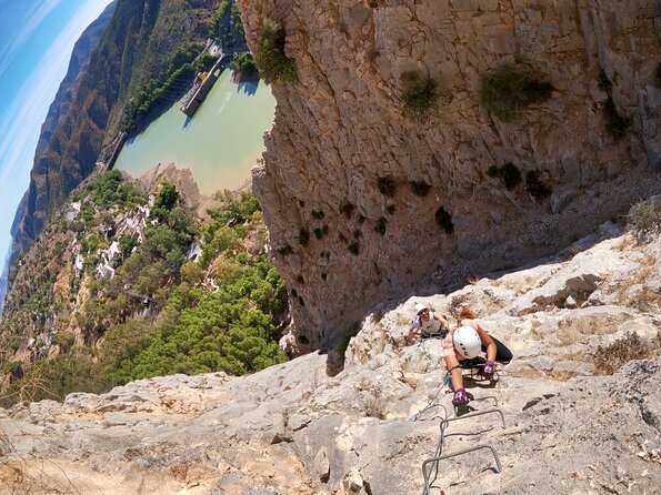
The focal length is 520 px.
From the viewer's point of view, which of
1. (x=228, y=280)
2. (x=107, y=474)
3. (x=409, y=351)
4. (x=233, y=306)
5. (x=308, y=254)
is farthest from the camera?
(x=228, y=280)

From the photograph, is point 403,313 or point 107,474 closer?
point 107,474

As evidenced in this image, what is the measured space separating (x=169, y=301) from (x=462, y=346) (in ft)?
190

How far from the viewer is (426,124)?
19.4 metres

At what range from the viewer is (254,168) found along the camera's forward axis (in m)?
27.4

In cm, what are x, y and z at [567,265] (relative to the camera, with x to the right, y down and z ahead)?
(610, 47, 1320)

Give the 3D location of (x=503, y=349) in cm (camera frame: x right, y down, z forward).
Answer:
(324, 190, 961)

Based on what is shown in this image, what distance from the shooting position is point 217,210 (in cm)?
6638

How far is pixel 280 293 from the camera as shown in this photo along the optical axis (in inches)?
1633

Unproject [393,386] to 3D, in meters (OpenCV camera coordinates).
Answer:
(1.28, 2.82, 10.46)

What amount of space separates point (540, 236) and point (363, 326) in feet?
23.1

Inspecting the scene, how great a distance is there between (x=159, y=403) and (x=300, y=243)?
12918 millimetres

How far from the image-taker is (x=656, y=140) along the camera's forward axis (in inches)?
583

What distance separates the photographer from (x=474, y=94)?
17897 mm

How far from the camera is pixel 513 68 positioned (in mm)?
16670

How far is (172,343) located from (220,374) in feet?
47.3

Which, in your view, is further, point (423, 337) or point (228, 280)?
point (228, 280)

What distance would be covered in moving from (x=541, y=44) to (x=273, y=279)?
97.9ft

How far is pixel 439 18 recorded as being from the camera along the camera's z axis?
16.8 m

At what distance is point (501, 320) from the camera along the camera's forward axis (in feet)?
39.0

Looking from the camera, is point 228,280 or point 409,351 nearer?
point 409,351

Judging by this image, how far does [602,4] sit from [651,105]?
321 cm

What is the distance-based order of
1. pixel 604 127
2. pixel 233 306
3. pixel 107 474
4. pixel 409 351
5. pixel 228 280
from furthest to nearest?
1. pixel 228 280
2. pixel 233 306
3. pixel 604 127
4. pixel 409 351
5. pixel 107 474
